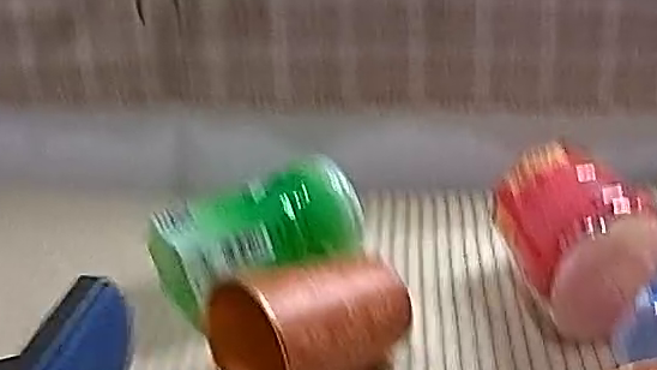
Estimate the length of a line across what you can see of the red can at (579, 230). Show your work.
Actual span ≈ 7.5 cm
Edges: (528, 286), (624, 183)
Apparent span = sqrt((624 - 528)^2 + (286 - 183)^2) = 141 px
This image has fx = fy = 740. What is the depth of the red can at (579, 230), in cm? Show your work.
Distance = focal length * actual span / apparent span = 740 * 7.5 / 141 = 39.4 cm
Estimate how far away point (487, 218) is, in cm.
51.5
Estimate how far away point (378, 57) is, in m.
0.532
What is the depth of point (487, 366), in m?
0.368
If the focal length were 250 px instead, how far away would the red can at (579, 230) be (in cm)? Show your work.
Distance = focal length * actual span / apparent span = 250 * 7.5 / 141 = 13.3 cm
